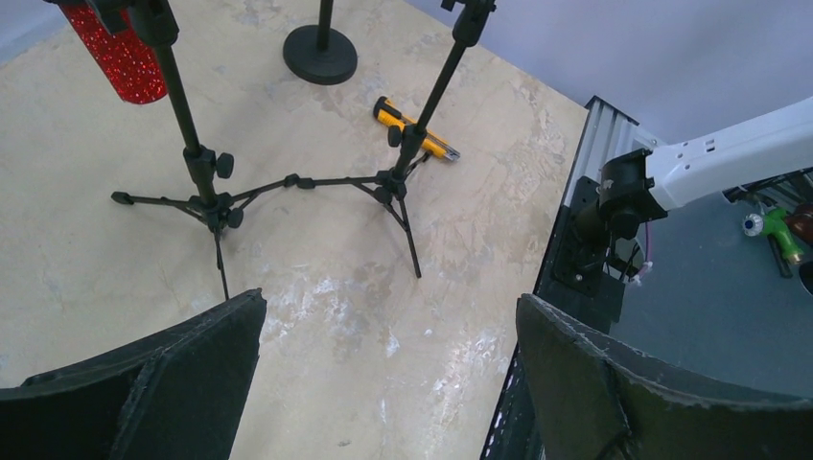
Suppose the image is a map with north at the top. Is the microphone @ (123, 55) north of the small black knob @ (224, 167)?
yes

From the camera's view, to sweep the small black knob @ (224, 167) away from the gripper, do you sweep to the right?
no

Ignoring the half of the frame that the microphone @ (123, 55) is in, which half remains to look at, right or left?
right

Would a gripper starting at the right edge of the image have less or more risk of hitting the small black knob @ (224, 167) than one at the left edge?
less

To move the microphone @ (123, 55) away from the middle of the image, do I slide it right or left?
left

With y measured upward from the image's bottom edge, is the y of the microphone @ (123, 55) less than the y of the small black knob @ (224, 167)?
no

